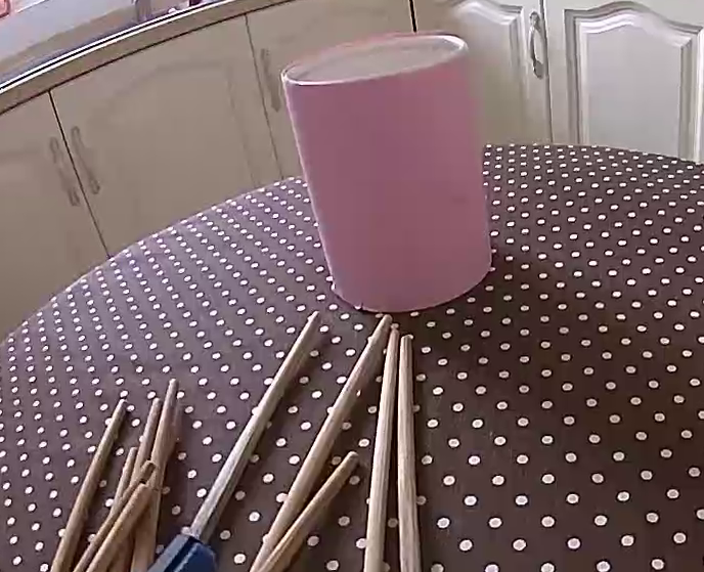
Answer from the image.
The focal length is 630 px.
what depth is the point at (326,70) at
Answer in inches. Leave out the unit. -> 11.3
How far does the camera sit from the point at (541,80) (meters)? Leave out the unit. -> 1.229
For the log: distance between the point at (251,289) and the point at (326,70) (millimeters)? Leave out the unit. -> 118
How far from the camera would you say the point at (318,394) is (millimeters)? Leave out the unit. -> 249
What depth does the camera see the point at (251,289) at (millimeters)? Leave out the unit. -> 330
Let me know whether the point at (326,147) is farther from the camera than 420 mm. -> No
